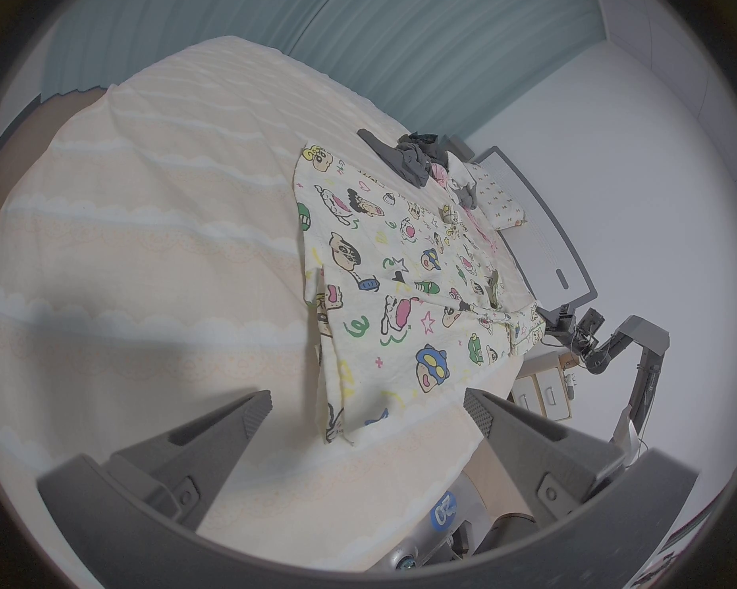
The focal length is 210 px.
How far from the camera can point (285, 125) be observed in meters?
0.244

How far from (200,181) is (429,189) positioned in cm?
60.4

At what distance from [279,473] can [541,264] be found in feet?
5.818

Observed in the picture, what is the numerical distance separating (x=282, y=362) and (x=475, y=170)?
1873mm

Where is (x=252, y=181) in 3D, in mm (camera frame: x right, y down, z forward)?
(-110, -107, 164)

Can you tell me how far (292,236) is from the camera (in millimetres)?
168

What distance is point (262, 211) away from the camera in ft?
0.521

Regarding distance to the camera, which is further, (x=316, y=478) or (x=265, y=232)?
(x=265, y=232)

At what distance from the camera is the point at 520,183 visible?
1.292 m

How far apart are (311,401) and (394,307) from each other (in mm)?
97

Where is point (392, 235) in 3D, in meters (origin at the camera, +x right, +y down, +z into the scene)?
(0.033, -0.081, 0.275)

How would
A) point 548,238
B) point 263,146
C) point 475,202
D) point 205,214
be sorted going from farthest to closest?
point 548,238 → point 475,202 → point 263,146 → point 205,214

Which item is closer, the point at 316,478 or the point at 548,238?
the point at 316,478

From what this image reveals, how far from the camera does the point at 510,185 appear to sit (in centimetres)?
135.6

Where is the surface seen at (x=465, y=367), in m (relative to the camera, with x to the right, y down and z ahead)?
(0.115, 0.087, 0.225)

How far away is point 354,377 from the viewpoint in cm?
12.0

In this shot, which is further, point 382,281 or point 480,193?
point 480,193

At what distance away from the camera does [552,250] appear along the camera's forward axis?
1.167m

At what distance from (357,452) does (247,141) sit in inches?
12.48

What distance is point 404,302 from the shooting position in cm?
18.4

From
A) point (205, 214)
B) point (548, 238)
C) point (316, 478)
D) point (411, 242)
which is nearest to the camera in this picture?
point (316, 478)

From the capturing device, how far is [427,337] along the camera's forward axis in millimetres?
200

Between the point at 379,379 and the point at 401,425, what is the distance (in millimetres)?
52
